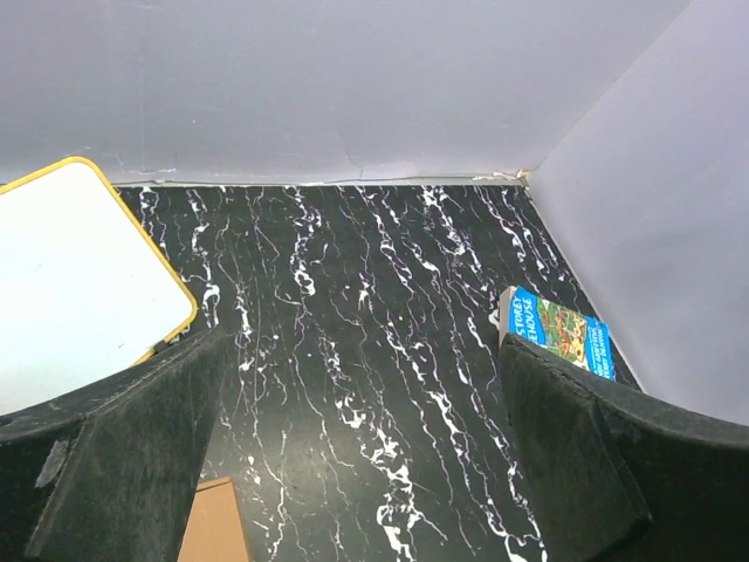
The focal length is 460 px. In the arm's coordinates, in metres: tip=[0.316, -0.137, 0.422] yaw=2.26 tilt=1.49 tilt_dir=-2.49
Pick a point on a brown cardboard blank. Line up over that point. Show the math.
Brown cardboard blank: pixel (214, 533)
Going straight down, the gripper lands at: (217, 513)
Offset right in the image ≈ 0.000 m
Offset up in the image ≈ -0.017 m
Image right, in the arm's axes = (cos(yaw), sin(yaw)) = (cos(2.26), sin(2.26)) = (-0.636, 0.772)
Image up, in the arm's axes = (-sin(yaw), cos(yaw)) = (-0.772, -0.636)
Move = offset right × image right + offset up × image up = 0.000 × (-0.636, 0.772) + (-0.017) × (-0.772, -0.636) = (0.013, 0.011) m
Goal = tip + move = (0.316, -0.137) + (0.013, 0.011) = (0.329, -0.126) m
Length of the move = √(0.013² + 0.011²) = 0.017 m
Lined up already (within 0.02 m)? 0.017 < 0.02, so yes
